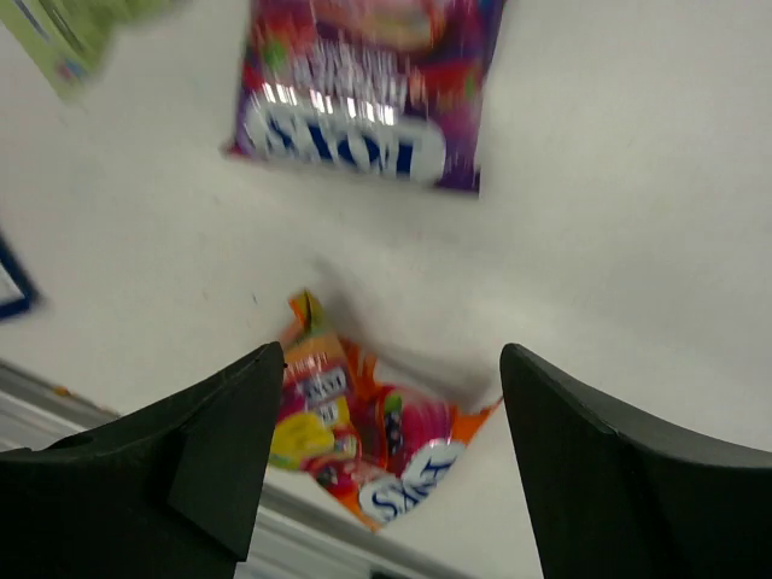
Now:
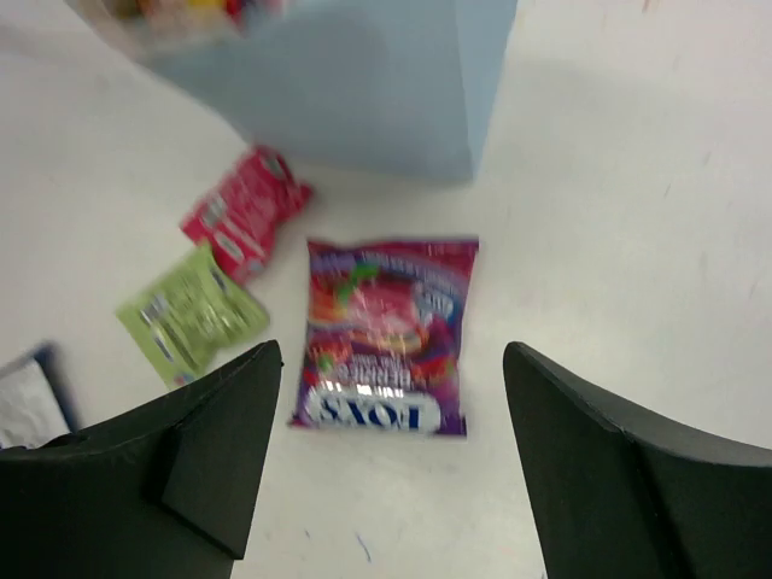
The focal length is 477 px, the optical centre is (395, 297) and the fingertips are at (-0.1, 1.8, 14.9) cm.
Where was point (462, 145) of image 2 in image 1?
out of view
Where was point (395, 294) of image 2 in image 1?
out of view
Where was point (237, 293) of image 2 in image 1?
out of view
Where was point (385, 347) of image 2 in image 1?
[370, 32]
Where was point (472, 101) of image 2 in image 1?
out of view
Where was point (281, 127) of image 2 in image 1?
out of view
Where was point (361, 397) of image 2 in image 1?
[327, 117]
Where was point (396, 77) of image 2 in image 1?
out of view
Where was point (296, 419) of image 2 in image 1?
[234, 145]
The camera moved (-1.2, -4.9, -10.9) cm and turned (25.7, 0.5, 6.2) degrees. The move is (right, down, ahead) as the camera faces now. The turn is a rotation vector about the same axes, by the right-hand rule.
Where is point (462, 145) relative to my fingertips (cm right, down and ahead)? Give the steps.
In image 1: out of view, so can't triangulate
Estimated depth ≈ 30.2 cm
Right of the camera = (x - centre x) * depth / focal length = (462 - 395) * 30.2 / 477 = 4.2 cm
Down from the camera = (y - centre y) * depth / focal length = (145 - 297) * 30.2 / 477 = -9.6 cm
Offset = (right, down, depth) - fingertips = (4.2, -9.6, 30.2) - (-0.1, 1.8, 14.9) = (4.3, -11.4, 15.3) cm
Between the fingers? no
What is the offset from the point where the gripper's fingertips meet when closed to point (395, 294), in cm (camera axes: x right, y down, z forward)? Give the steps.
In image 1: out of view, so can't triangulate
Estimated depth ≈ 35.3 cm
Right of the camera = (x - centre x) * depth / focal length = (395 - 395) * 35.3 / 477 = 0.0 cm
Down from the camera = (y - centre y) * depth / focal length = (294 - 297) * 35.3 / 477 = -0.2 cm
Offset = (right, down, depth) - fingertips = (0.0, -0.2, 35.3) - (-0.1, 1.8, 14.9) = (0.1, -2.0, 20.4) cm
Between the fingers? no
